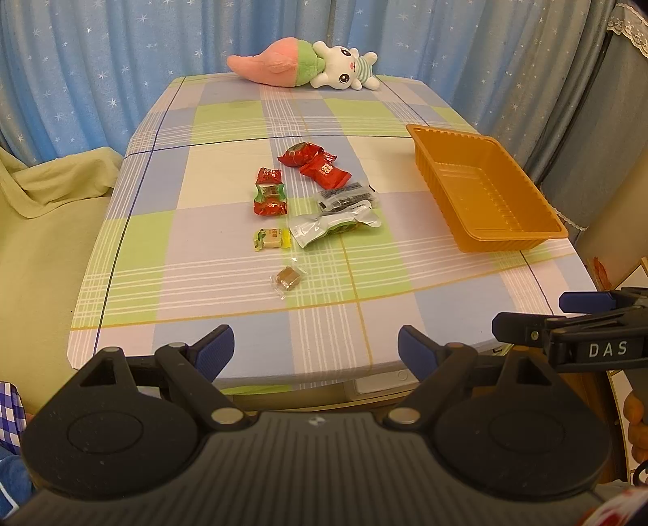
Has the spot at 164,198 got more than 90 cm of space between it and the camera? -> nope
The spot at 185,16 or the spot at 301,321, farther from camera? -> the spot at 185,16
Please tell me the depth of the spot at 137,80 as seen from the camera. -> approx. 74.5 cm
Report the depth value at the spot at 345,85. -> approx. 69.1 cm
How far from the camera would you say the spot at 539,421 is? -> approx. 4.7 cm
